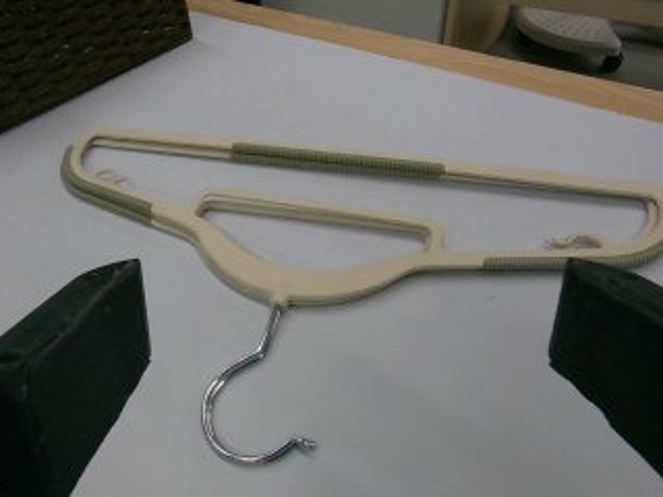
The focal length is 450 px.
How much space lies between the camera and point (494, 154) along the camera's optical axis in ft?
1.064

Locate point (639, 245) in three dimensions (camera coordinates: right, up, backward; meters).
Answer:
(0.170, 0.002, -0.257)

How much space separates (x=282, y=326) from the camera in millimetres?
230

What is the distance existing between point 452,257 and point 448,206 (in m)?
0.049

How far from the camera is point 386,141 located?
0.340m

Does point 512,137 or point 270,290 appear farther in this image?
point 512,137

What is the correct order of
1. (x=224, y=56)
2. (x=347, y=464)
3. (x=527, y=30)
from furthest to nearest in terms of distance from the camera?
(x=527, y=30), (x=224, y=56), (x=347, y=464)

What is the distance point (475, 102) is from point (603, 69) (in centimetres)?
161.9

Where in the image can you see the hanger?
[336, 220]

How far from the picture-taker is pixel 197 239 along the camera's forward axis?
268 millimetres

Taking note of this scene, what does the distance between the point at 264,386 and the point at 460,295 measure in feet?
0.367

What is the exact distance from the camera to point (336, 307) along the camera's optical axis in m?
0.237

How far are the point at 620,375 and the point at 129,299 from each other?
0.088m

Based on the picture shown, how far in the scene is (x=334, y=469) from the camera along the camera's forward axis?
0.182 m

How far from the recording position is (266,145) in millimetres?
325

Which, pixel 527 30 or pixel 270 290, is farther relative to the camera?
pixel 527 30

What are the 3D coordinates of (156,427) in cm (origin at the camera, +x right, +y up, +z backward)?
(-7.8, -7.9, -19.5)

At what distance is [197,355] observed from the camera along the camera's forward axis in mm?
219
